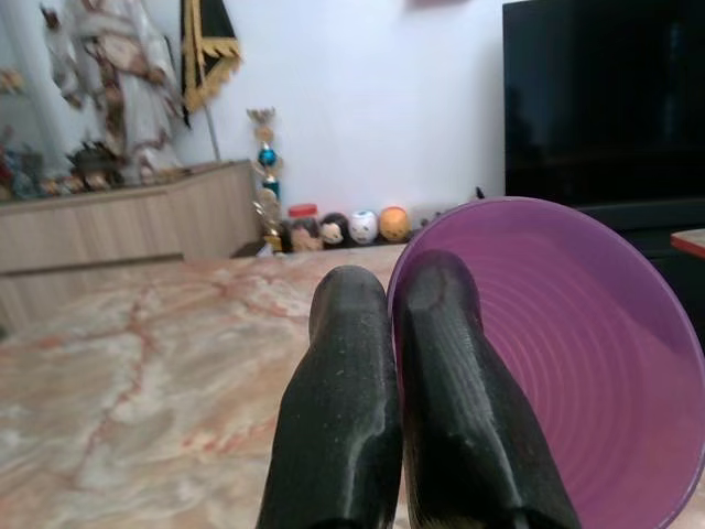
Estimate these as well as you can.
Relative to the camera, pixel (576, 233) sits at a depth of 11.3 cm.
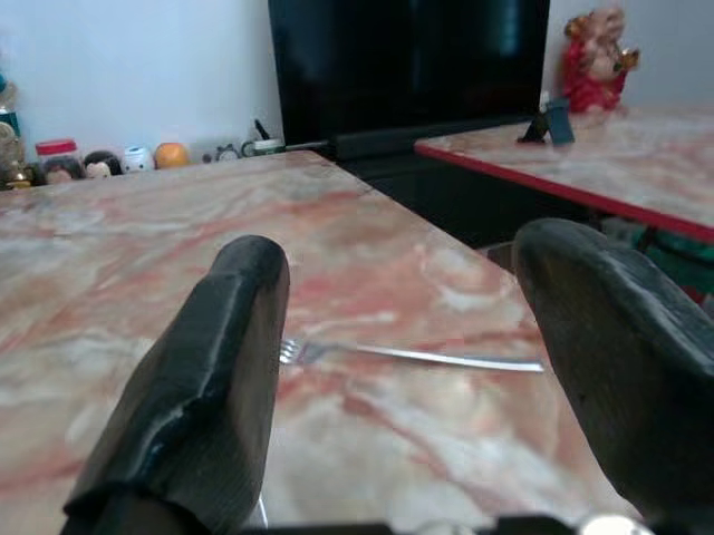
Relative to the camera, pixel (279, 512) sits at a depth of 19.4 cm.
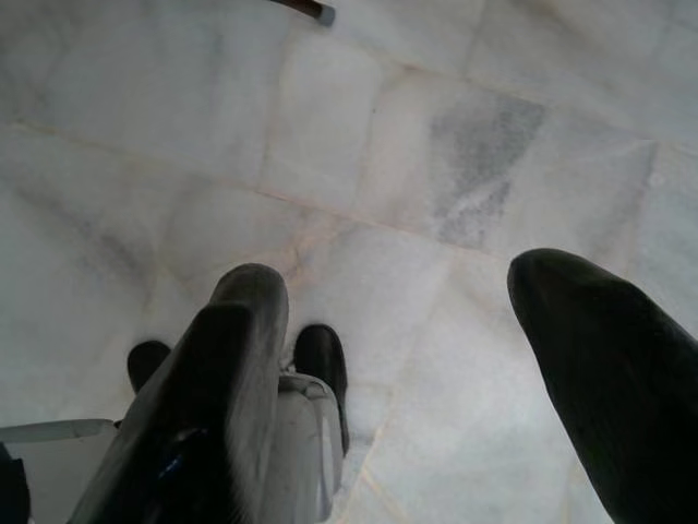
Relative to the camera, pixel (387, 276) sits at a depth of 65.4 cm.
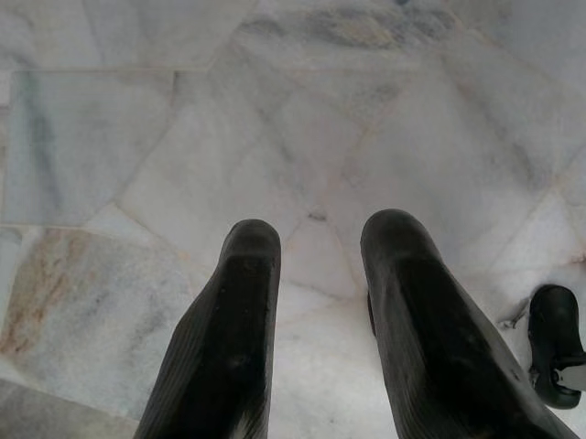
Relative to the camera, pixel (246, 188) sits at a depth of 68.9 cm.
